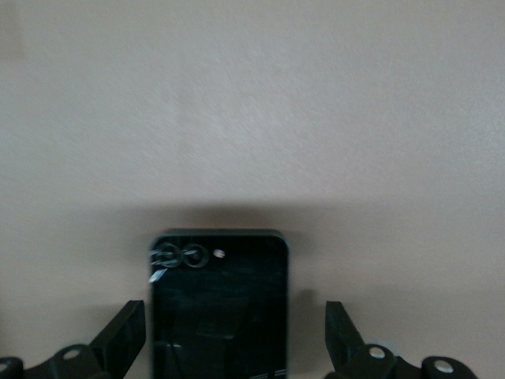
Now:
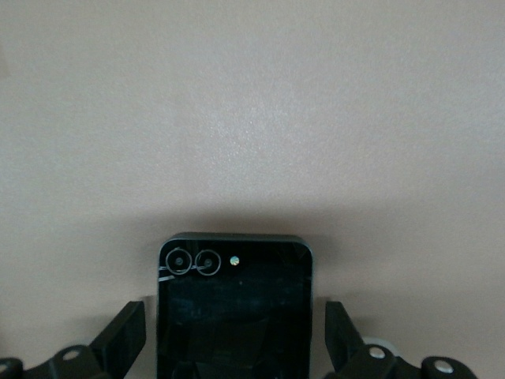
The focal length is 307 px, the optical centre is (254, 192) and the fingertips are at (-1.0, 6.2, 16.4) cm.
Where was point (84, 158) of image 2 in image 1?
[90, 144]
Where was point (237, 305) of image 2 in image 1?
[222, 293]
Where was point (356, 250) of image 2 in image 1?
[334, 246]
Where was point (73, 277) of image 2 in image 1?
[71, 261]
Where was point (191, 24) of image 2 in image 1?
[200, 28]
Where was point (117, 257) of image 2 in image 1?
[114, 244]
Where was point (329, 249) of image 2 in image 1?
[308, 244]
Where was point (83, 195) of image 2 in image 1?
[85, 179]
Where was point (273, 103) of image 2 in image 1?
[270, 113]
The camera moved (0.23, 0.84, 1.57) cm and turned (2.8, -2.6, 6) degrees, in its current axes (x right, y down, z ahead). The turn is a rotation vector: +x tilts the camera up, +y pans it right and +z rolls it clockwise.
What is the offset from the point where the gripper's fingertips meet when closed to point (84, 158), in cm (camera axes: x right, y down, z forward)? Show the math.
In image 1: (90, 144)
Lens distortion: small
Corrected for the turn = (90, 144) rotated by (-2.8, 2.6, -6) degrees = (105, 176)
Disparity in x = 105 - 84 = 21 px
Pixels from centre = 105 - 254 = -149 px
Depth = (focal length × move right - pixels from centre × move ahead) / disparity = (307 × 0.23 - (-149) × 1.57) / 21 = (70.61 - (-233.93)) / 21 = 304.54 / 21 = 14.5 cm
Right of the camera = (x - centre x) × depth / focal length = (84 - 254) × 14.5 / 307 = -8.0 cm
Down from the camera = (y - centre y) × depth / focal length = (158 - 192) × 14.5 / 307 = -1.6 cm
From the fingertips = (right, down, depth) - fingertips = (-8.0, -1.6, 14.5) - (-1.0, 6.2, 16.4) = (-7.0, -7.8, -1.9) cm
Between the fingers? no
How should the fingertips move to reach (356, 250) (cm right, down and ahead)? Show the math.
In image 1: (334, 246)
Lens distortion: small
Corrected for the turn = (334, 246) rotated by (-2.8, 2.6, -6) degrees = (356, 253)
Disparity in y = 253 - 250 = 3 px, too small to triangulate
Depth by eye ≈ 15.6 cm
Right of the camera = (x - centre x) × depth / focal length = (356 - 254) × 15.6 / 307 = 5.2 cm
Down from the camera = (y - centre y) × depth / focal length = (250 - 192) × 15.6 / 307 = 2.9 cm
From the fingertips = (right, down, depth) - fingertips = (5.2, 2.9, 15.6) - (-1.0, 6.2, 16.4) = (6.2, -3.3, -0.8) cm
Between the fingers? no
